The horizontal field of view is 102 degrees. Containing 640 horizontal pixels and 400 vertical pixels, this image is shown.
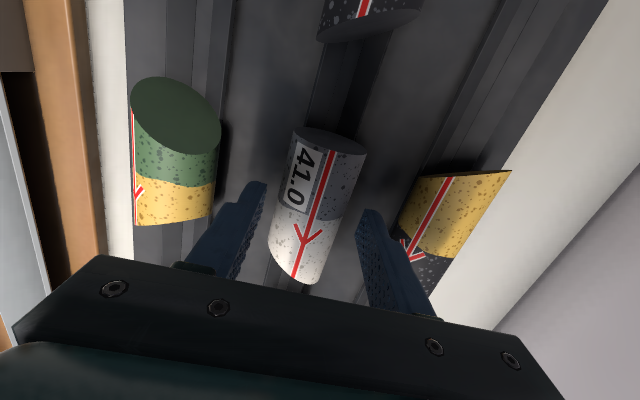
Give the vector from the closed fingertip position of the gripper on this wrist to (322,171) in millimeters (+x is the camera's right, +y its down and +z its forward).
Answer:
(5, -20, -24)

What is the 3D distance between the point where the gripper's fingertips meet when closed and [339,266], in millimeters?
79

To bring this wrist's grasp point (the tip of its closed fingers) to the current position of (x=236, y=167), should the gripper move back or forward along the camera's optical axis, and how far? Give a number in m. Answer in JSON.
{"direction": "forward", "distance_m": 0.020}

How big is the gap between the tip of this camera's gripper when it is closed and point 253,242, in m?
0.072

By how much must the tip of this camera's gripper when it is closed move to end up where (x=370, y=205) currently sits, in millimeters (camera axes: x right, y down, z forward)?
(40, -2, 34)

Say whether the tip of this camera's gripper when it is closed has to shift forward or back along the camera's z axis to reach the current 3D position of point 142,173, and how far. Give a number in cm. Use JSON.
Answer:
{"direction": "back", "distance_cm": 2.3}

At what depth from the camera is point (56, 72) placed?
138 millimetres

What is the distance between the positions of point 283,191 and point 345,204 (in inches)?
1.41

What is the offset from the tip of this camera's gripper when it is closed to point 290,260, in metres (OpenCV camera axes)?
(-0.013, 0.030, 0.002)

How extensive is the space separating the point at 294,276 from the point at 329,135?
8.8 centimetres

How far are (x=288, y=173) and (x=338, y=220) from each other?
0.131 feet

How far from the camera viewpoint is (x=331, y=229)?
0.151 m

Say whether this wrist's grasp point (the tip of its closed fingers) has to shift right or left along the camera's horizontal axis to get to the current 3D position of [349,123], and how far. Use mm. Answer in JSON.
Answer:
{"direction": "right", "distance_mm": 22}

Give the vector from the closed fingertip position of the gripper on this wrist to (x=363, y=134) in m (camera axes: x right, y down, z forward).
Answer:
(0.032, -0.047, 0.011)

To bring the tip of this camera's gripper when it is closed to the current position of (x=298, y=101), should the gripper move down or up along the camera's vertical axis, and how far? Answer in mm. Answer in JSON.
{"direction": "up", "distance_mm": 65}

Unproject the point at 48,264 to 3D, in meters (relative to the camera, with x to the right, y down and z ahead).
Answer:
(-0.206, 0.049, 0.197)

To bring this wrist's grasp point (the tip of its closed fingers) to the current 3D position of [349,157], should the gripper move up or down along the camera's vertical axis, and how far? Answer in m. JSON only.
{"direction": "up", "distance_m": 0.027}

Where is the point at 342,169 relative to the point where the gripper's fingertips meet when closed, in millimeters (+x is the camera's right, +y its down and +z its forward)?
(15, -21, -23)

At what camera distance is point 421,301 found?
93mm

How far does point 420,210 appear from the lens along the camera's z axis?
0.152 m
